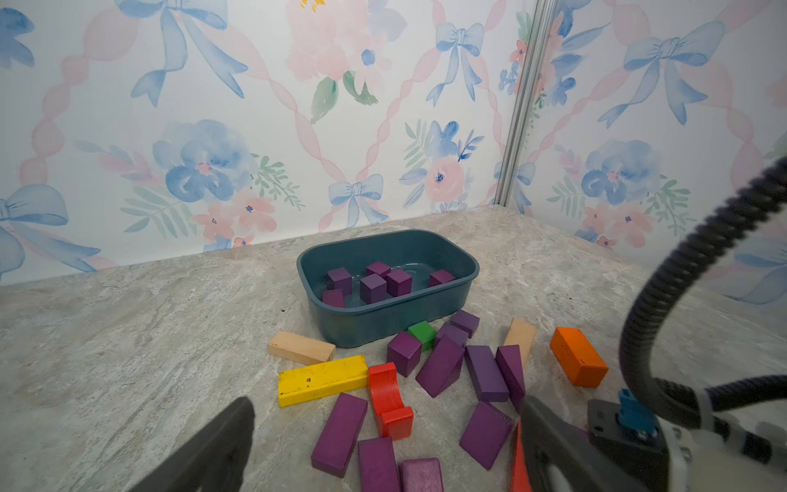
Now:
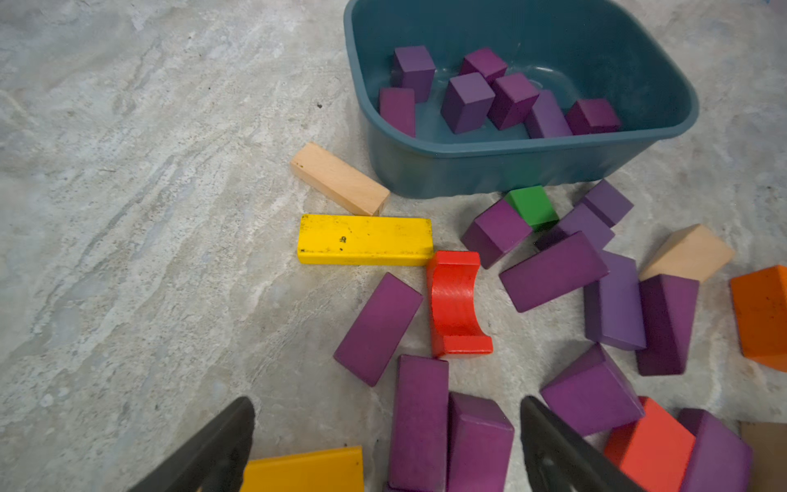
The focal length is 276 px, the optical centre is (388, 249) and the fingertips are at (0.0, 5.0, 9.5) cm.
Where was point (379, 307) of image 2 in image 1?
[338, 416]
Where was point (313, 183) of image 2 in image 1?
[284, 354]
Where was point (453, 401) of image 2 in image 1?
[401, 464]
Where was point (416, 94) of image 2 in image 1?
[343, 291]
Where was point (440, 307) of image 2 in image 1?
[378, 401]
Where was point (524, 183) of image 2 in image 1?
[414, 321]
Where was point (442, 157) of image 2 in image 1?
[360, 313]
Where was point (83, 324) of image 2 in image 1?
out of view
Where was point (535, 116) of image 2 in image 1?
[413, 287]
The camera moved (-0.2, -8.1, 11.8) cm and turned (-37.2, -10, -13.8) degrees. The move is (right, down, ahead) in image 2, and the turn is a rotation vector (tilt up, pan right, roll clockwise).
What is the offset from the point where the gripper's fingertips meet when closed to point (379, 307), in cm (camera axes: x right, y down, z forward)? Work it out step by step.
Same point in image 1: (338, 416)
Lens distortion: small, but non-square pixels can throw off triangulation
Estimated depth ≈ 16.7 cm
Right of the camera ≈ -0.5 cm
Down from the camera ≈ 3.3 cm
From the fingertips = (right, down, depth) − fingertips = (-0.5, 3.3, 16.7) − (0.0, 5.0, 9.5) = (-0.5, -1.7, 7.2) cm
Would closing now pinch that exact spot? no
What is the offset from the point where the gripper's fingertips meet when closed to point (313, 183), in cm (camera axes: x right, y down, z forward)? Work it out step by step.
Same point in image 1: (284, 354)
Lens distortion: small, but non-square pixels can throw off triangulation
Estimated depth ≈ 20.6 cm
Right of the camera ≈ -5.6 cm
Down from the camera ≈ -4.6 cm
From the fingertips = (right, down, depth) − fingertips = (-5.6, -4.6, 20.6) − (0.0, 5.0, 9.5) = (-5.6, -9.6, 11.1) cm
Would closing now pinch that exact spot? no
